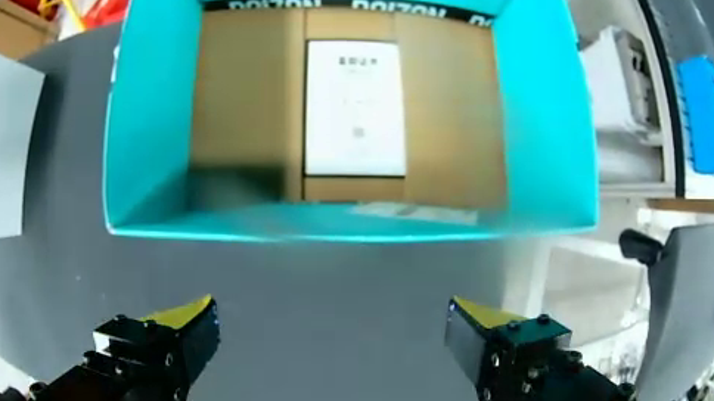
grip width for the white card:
4.4 inches
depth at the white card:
13.6 inches
